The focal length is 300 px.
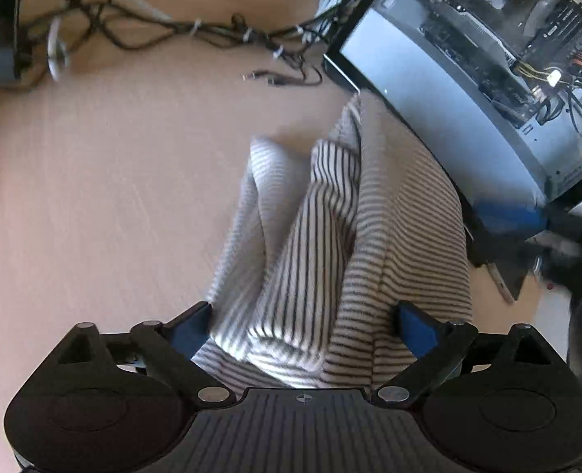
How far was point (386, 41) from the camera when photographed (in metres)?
0.318

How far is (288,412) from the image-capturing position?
2.26 inches

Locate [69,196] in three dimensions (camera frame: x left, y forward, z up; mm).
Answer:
(142, 160, 26)

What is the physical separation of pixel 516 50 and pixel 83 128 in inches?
15.47

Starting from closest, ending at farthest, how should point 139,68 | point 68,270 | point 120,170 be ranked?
point 68,270 < point 120,170 < point 139,68

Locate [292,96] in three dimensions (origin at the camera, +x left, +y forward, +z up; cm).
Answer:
(-0.1, 31.4, 15.2)

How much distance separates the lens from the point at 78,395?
0.052 meters

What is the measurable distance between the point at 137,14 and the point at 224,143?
20.1cm

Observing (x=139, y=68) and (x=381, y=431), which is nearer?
(x=381, y=431)

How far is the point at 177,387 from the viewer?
6.6 centimetres

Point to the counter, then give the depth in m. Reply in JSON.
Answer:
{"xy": [98, 207], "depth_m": 0.167}

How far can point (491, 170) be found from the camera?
10.55 inches

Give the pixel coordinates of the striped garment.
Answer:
[335, 240]

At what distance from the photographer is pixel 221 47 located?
313 millimetres

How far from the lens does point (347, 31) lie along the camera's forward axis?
1.155 ft

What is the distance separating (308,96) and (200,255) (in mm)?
238

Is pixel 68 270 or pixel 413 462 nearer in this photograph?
pixel 413 462

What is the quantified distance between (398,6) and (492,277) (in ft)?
1.148

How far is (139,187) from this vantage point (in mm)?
186
